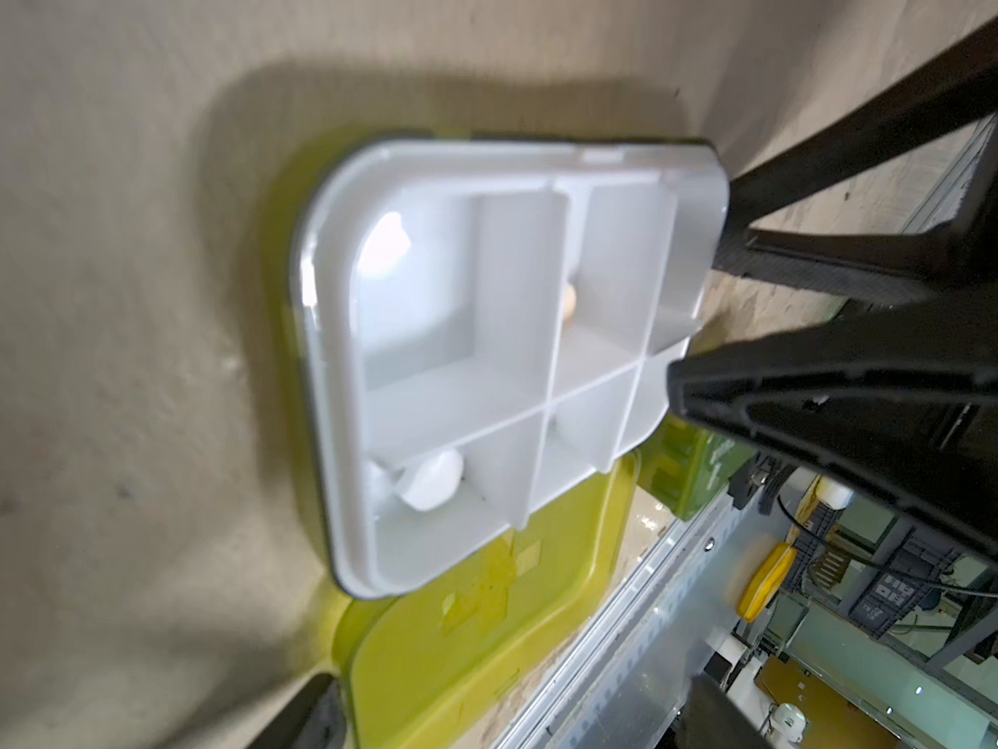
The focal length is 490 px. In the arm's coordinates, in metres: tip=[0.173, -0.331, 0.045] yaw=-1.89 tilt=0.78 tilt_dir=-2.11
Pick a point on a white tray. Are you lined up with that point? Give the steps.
White tray: at (446, 359)
Going straight down, the gripper lands at: (431, 602)
Gap right in the picture ≈ 0.009 m
Gap up in the picture ≈ 0.057 m
Picture right, in the arm's axes = (cos(yaw), sin(yaw)) = (cos(-1.89), sin(-1.89)) = (-0.314, -0.949)
Picture up, in the arm's axes = (-sin(yaw), cos(yaw)) = (0.949, -0.314)
Move = gap right × picture right + gap up × picture up = 0.009 × (-0.314, -0.949) + 0.057 × (0.949, -0.314) = (0.051, -0.026) m
New position = tip + move = (0.173, -0.331) + (0.051, -0.026) = (0.224, -0.357) m
Distance to move = √(0.051² + (-0.026)²) = 0.057 m
Lined up (within 0.02 m)? 0.057 ≥ 0.02, so no
